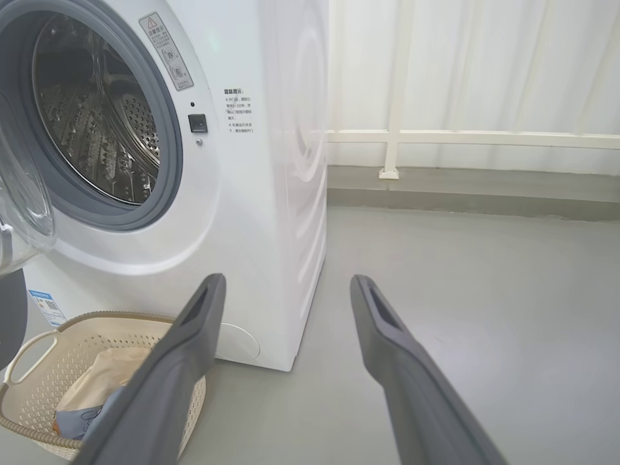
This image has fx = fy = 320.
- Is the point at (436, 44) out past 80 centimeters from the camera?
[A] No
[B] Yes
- [B]
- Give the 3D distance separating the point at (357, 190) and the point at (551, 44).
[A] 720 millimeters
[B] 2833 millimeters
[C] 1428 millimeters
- [A]
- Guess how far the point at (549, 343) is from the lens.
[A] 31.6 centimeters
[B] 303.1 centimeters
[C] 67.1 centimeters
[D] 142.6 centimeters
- [C]
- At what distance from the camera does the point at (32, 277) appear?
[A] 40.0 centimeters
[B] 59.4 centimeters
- [B]
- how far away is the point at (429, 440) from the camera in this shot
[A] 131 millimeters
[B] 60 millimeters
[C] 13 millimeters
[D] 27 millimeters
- [B]
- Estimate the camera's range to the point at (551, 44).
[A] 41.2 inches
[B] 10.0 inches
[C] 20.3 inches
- [A]
